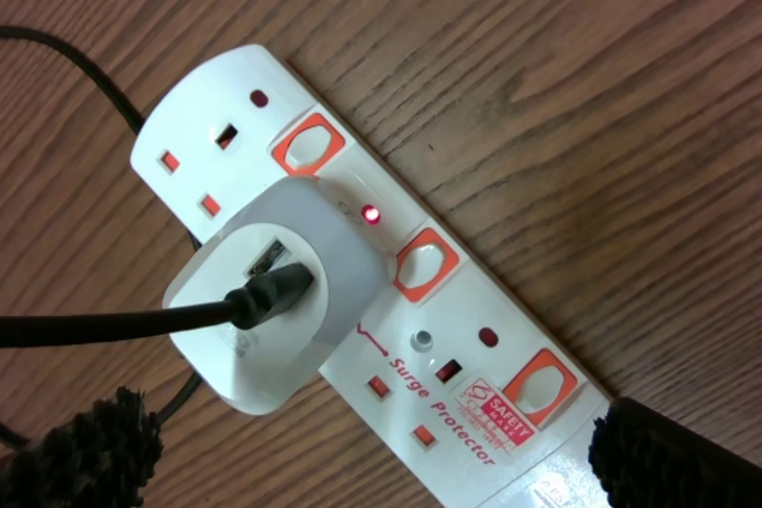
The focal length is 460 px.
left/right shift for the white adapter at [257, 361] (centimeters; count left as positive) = 3.4
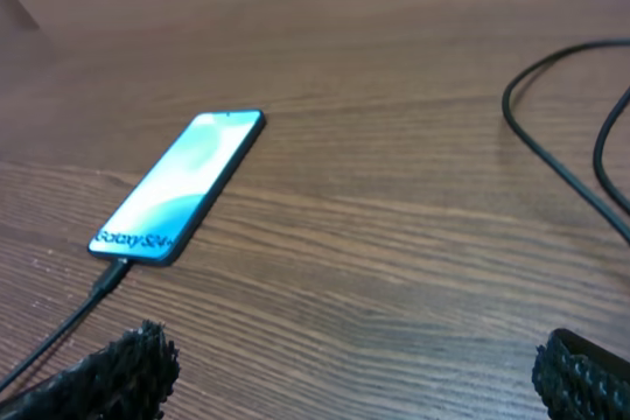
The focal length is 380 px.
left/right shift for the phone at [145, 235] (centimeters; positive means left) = 14.8
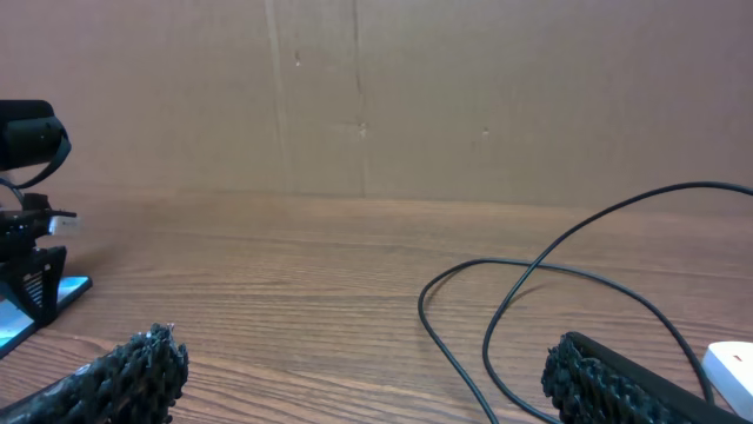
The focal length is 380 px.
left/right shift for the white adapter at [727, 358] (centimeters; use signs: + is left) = -26.2
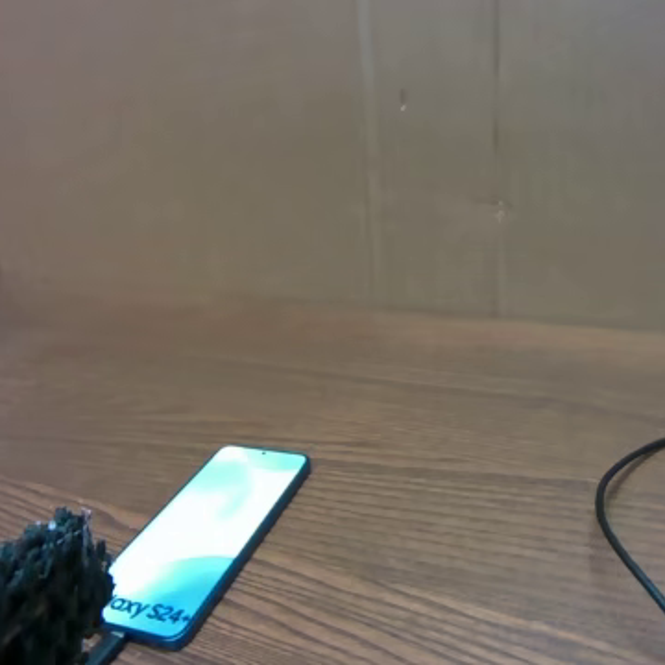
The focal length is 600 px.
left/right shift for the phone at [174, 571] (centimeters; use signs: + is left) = 13.2
